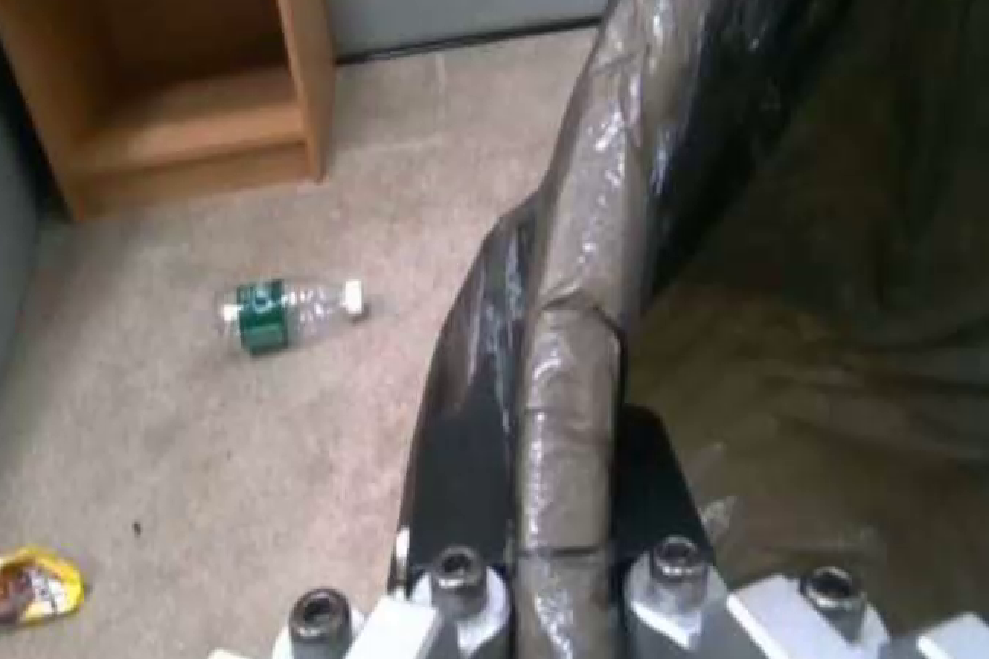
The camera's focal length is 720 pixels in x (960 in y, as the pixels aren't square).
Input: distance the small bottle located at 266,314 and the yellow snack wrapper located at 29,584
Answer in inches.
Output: approx 12.4 inches
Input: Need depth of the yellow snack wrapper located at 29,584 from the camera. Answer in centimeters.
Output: 67.5 centimeters.
